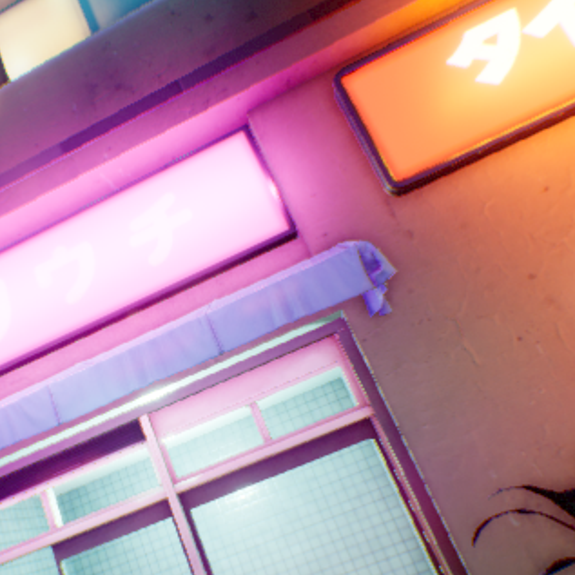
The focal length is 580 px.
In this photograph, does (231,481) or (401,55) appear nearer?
(231,481)

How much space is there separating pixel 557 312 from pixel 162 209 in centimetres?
330

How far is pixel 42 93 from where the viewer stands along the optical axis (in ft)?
18.8

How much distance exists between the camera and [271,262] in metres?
5.50

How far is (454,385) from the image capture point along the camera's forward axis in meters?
4.75

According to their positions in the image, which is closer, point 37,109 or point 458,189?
point 458,189

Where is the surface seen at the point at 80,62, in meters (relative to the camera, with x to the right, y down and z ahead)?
(-2.04, -2.16, 5.78)

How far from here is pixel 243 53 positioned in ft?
18.4

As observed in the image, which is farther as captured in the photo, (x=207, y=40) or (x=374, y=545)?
(x=374, y=545)

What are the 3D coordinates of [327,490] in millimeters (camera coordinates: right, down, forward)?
(503, 2654, 7437)

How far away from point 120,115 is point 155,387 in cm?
257

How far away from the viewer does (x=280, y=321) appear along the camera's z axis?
412 centimetres

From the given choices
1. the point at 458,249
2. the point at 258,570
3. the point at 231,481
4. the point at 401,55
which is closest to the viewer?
the point at 231,481

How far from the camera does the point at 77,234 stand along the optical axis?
17.3 feet

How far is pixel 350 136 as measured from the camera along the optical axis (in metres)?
5.54

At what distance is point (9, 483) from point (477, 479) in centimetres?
402

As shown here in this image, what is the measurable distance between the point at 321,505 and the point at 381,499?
744 millimetres

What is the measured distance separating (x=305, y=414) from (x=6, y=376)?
3975 mm

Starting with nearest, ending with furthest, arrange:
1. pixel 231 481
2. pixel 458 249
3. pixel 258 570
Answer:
1. pixel 231 481
2. pixel 458 249
3. pixel 258 570

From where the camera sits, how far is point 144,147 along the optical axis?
17.9 feet

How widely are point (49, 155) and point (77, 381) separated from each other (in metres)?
2.49

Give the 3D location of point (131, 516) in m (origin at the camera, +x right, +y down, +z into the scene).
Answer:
(-1.36, 2.02, 4.74)

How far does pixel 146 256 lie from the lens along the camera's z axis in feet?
16.8
